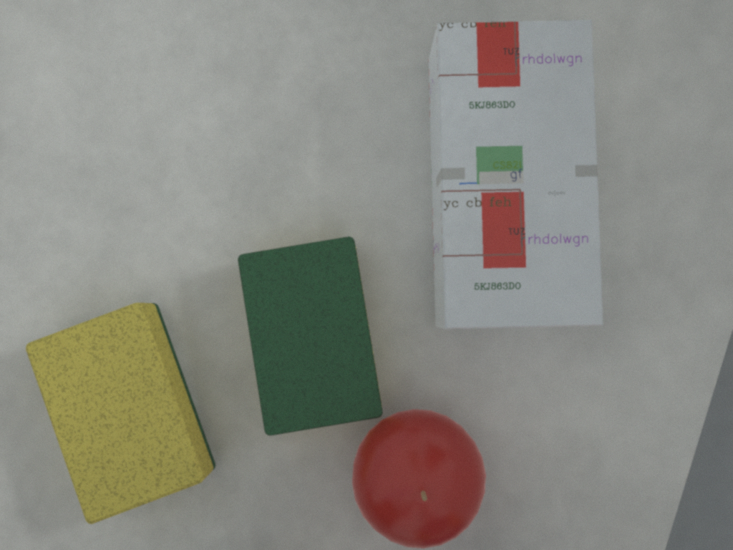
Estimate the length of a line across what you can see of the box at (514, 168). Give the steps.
Actual size ≈ 16.9 cm
Edges: (511, 22), (519, 327)
Size in the image = √((519 − 511)² + (327 − 22)²) = 305 px
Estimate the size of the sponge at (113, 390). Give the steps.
Actual size ≈ 11.0 cm
Edges: (88, 320), (153, 500)
Size in the image = √((153 − 88)² + (500 − 320)²) = 191 px
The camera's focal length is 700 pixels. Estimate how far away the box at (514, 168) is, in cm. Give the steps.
Distance = focal length × actual size ÷ size in the image = 700 × 16.9 ÷ 305 = 38.8 cm
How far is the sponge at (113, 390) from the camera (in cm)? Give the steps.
Distance = focal length × actual size ÷ size in the image = 700 × 11.0 ÷ 191 = 40.3 cm
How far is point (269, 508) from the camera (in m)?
0.436
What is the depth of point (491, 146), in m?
0.387
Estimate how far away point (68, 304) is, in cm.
44.3
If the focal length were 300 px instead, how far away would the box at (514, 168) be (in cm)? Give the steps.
Distance = focal length × actual size ÷ size in the image = 300 × 16.9 ÷ 305 = 16.6 cm
